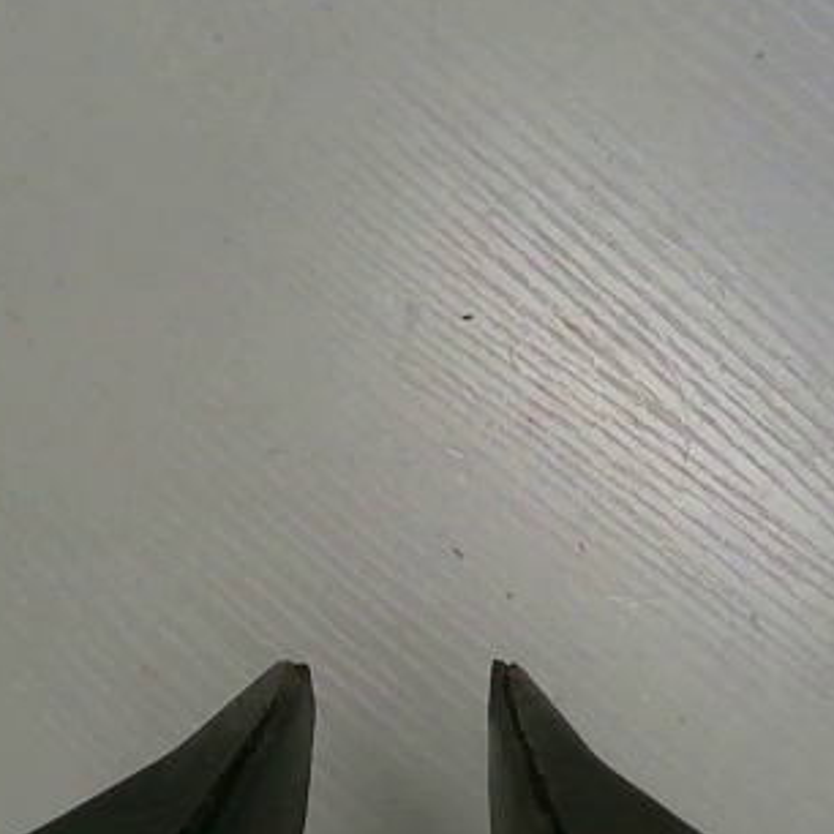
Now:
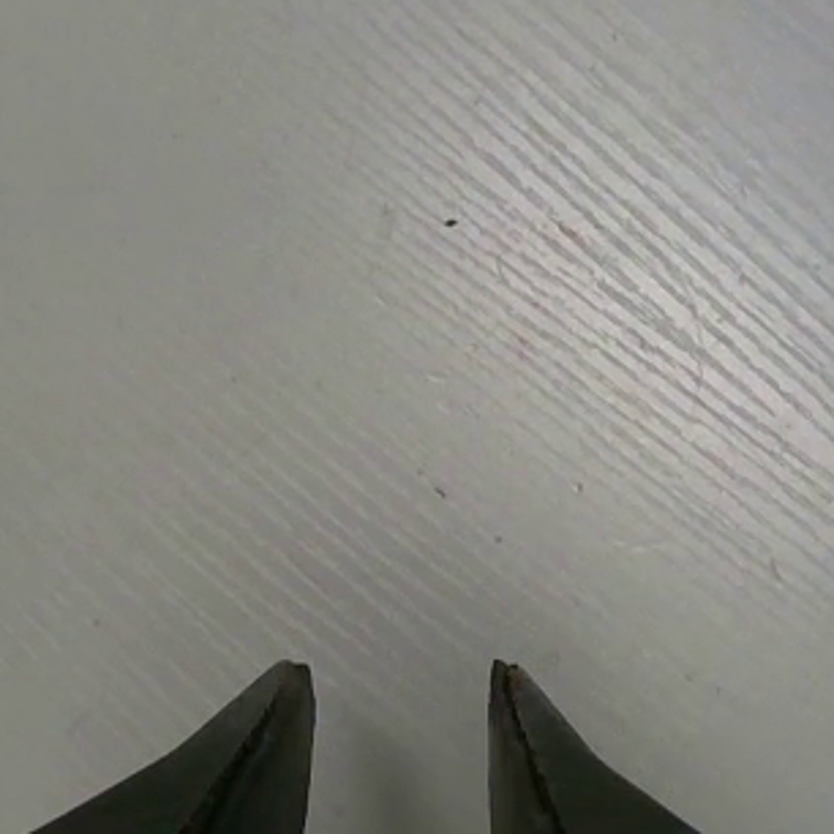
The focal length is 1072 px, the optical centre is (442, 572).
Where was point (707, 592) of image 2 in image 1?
[696, 642]
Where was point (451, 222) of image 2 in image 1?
[467, 316]
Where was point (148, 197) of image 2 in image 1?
[200, 293]
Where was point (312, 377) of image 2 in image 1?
[343, 451]
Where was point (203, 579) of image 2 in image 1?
[243, 630]
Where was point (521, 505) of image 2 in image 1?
[530, 564]
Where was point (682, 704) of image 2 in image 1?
[675, 743]
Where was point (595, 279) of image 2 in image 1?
[595, 367]
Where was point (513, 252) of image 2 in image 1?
[523, 343]
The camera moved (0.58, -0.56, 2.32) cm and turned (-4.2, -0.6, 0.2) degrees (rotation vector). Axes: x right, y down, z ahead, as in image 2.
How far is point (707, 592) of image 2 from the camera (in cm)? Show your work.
Same point in image 1: (696, 642)
Lens distortion: small
Without the rotation = (696, 642) rotated by (4.2, 0.6, -0.2) degrees = (707, 562)
Disparity in y = 562 - 592 = -30 px
Pixels from centre = 562 - 572 = -10 px
Depth = (focal length * move down - pixels from centre * move ahead) / disparity = (1072 * (-0.56) - (-10) * 2.32) / (-30) = (-600.32 - (-23.2)) / (-30) = -577.12 / (-30) = 19.2 cm
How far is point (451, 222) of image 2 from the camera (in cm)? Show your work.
Same point in image 1: (467, 316)
Lens distortion: small
Without the rotation = (467, 316) rotated by (4.2, 0.6, -0.2) degrees = (478, 231)
Disparity in x = 478 - 451 = 27 px
Pixels from centre = 478 - 442 = 36 px
Depth = (focal length * move right - pixels from centre * move ahead) / disparity = (1072 * 0.58 - 36 * 2.32) / 27 = (621.76 - 83.52) / 27 = 538.24 / 27 = 19.9 cm
